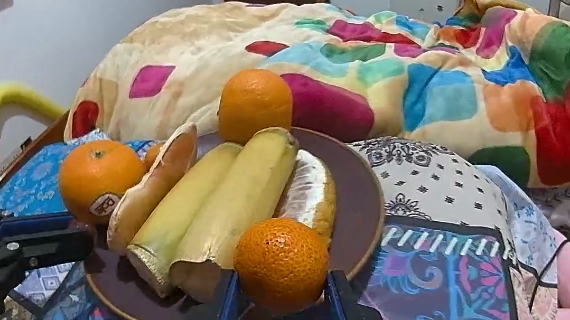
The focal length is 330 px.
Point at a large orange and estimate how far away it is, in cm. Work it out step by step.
Pixel: (254, 103)
Edge pixels: (218, 106), (291, 106)
Size in pixels = 291 - 218 = 73 px
True size ~ 5.1 cm
Distance = focal length * true size / size in pixels = 330 * 5.1 / 73 = 23.1 cm
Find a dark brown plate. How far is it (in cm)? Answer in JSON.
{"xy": [110, 274], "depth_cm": 16.9}
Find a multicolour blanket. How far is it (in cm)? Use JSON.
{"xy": [515, 88], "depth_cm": 38.6}
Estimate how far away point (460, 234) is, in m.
0.179
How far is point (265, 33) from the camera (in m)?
0.672
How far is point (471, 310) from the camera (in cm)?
14.1
